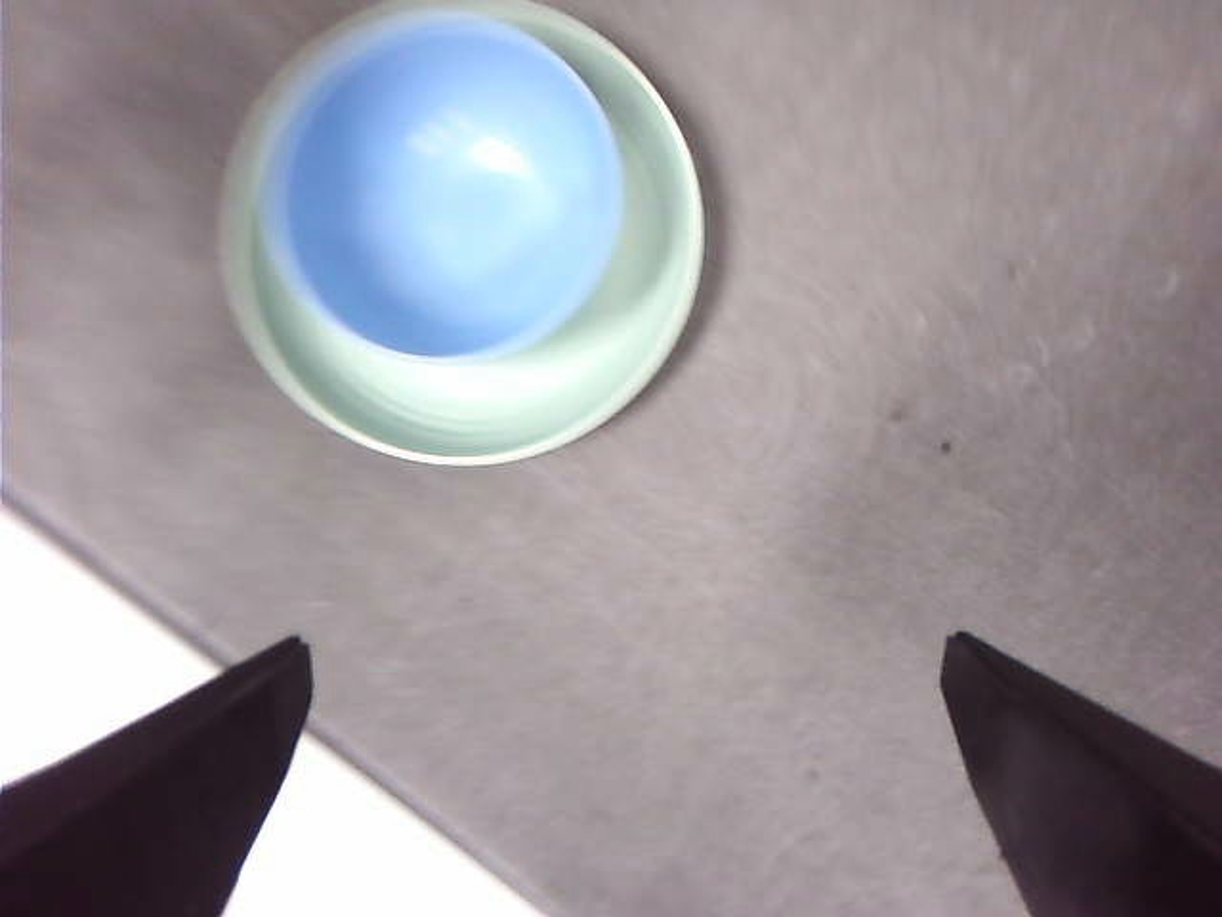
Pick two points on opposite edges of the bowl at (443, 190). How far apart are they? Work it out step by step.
True size ~ 13.9 cm
Edges: (273, 148), (619, 221)
Size in the image = sqrt((619 - 273)**2 + (221 - 148)**2) = 354 px
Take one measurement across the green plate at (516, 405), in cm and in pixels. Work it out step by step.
True size ~ 22.2 cm
Edges: (222, 232), (701, 232)
Size in the image = 701 - 222 = 479 px
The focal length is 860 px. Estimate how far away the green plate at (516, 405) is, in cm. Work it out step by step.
Distance = focal length * true size / size in the image = 860 * 22.2 / 479 = 39.9 cm
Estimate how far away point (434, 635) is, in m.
0.37
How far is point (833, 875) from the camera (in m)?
0.35
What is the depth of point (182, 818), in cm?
9.3
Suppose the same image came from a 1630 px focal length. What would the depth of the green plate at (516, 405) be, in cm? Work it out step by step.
Distance = focal length * true size / size in the image = 1630 * 22.2 / 479 = 75.5 cm
